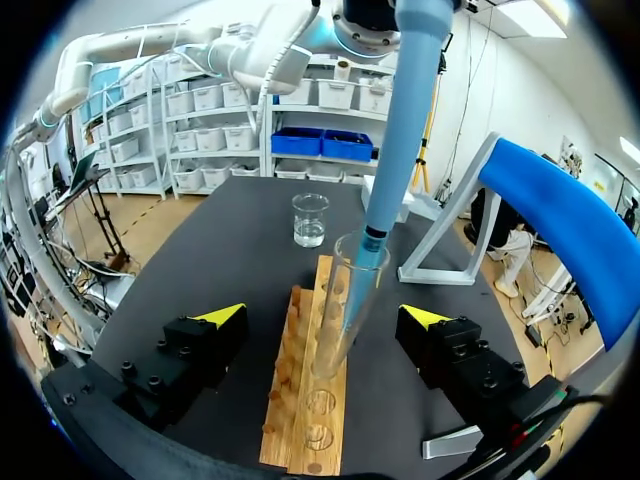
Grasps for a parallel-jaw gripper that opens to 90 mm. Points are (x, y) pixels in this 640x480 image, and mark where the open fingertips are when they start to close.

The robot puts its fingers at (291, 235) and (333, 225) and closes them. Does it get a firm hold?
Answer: No

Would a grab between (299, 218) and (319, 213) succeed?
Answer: No

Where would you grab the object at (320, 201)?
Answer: [[286, 215], [332, 217]]

